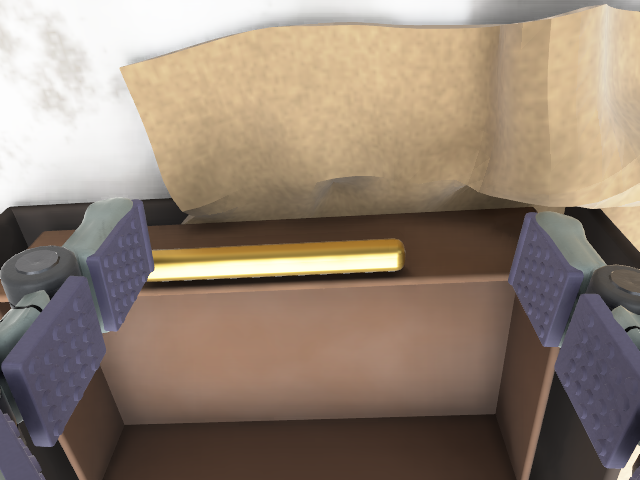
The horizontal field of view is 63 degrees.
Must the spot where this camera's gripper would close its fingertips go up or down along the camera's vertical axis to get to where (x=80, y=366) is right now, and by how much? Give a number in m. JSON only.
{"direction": "down", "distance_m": 0.025}

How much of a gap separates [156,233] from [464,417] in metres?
0.16

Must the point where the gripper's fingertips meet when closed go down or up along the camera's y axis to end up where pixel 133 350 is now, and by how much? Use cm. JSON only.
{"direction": "down", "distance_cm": 4.5}

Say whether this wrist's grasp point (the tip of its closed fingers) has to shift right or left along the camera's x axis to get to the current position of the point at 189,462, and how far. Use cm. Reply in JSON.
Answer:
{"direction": "left", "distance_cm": 6.0}

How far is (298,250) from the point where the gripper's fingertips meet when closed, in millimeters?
14

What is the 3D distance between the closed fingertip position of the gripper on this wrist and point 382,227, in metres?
0.04

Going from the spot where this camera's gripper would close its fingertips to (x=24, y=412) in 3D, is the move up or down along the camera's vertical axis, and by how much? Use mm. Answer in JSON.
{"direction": "down", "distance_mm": 29}

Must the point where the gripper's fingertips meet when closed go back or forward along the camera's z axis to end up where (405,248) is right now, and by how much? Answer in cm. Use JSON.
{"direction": "forward", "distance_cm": 2.6}

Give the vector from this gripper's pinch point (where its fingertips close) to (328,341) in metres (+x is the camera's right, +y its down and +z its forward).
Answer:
(0.000, 0.041, 0.076)

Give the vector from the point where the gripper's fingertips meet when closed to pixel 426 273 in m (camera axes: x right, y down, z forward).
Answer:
(0.028, 0.008, 0.014)

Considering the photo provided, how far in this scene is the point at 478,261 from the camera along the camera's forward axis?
0.16 metres

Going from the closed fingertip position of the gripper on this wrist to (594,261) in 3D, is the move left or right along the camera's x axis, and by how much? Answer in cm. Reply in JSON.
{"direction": "right", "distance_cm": 5.8}

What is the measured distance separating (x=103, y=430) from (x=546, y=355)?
184 mm

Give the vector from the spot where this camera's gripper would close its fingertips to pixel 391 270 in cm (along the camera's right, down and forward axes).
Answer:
(1.8, 0.7, 1.2)

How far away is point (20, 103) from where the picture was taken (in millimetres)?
176

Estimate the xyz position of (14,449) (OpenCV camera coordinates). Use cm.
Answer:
(-4.3, 3.0, 7.4)

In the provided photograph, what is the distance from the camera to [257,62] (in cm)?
16.1

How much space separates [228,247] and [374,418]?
129 mm

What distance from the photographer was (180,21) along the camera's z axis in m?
0.16

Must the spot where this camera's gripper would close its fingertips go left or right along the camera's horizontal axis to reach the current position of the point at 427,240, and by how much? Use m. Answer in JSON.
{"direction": "right", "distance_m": 0.032}
